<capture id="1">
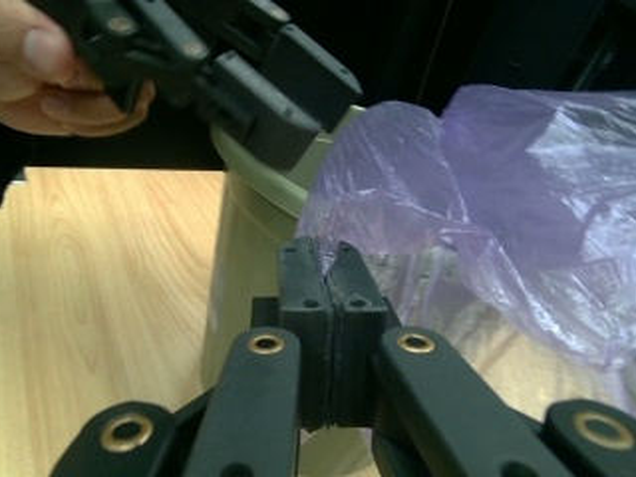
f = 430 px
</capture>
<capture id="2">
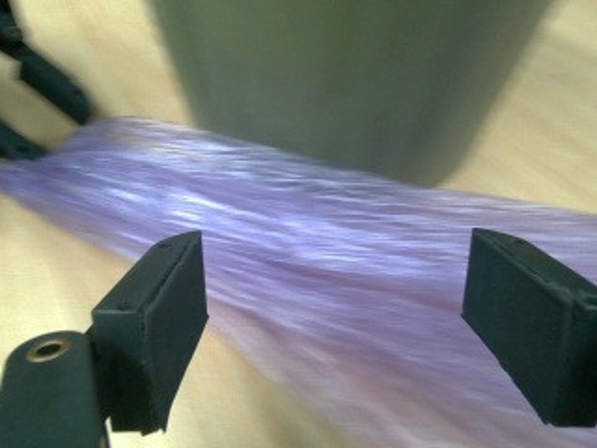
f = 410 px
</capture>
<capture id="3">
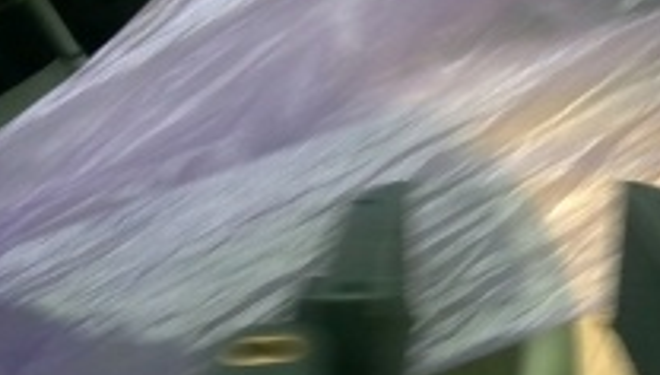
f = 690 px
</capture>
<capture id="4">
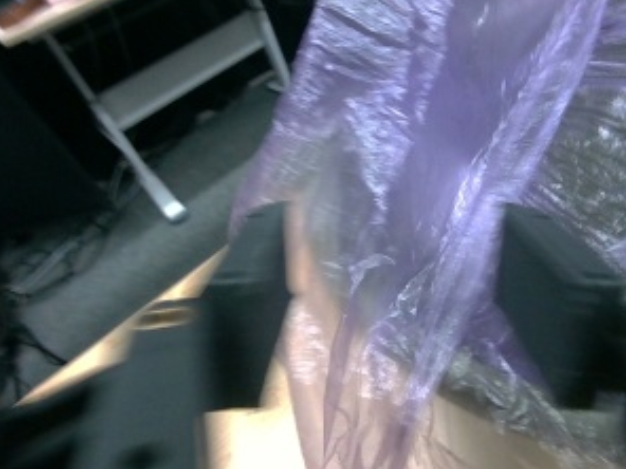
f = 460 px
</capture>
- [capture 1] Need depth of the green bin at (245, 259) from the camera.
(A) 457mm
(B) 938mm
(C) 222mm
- C
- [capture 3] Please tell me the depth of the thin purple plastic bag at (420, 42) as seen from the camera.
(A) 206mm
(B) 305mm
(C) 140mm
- C
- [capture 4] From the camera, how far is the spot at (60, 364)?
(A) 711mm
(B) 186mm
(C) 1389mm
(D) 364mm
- C
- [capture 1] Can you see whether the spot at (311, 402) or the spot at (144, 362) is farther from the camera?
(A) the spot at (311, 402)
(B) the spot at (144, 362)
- B
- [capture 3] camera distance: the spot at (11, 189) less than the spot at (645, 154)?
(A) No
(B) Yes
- A
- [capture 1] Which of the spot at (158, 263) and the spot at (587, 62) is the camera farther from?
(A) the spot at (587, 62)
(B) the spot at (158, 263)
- A
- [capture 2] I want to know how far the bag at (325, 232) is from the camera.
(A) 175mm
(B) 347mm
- A
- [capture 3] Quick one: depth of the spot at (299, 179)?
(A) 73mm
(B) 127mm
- B
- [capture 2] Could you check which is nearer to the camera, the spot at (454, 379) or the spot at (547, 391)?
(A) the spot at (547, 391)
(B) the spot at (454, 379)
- A
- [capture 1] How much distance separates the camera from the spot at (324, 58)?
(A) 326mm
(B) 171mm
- B
